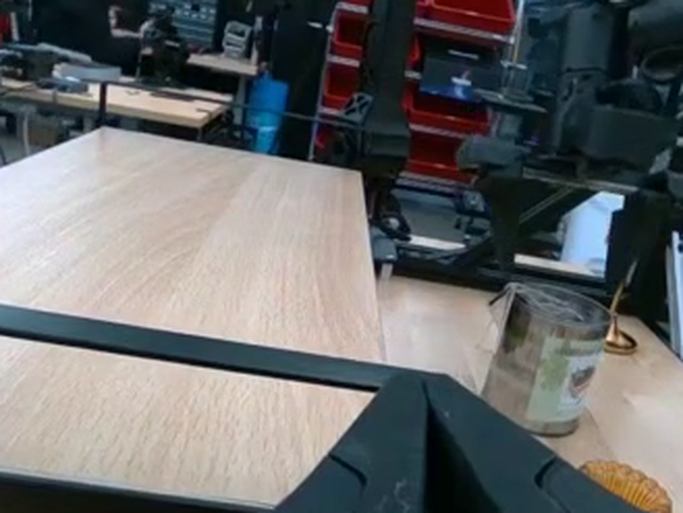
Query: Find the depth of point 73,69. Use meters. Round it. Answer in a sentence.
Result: The distance between the lens and point 73,69 is 2.5 m.
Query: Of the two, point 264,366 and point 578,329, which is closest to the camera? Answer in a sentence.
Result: When point 264,366 and point 578,329 are compared by distance to the camera, the closer is point 264,366.
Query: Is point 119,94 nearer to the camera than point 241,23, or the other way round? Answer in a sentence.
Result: Comparing point 241,23 with point 119,94, the nearer to the camera is point 119,94.
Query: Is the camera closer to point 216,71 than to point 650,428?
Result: No
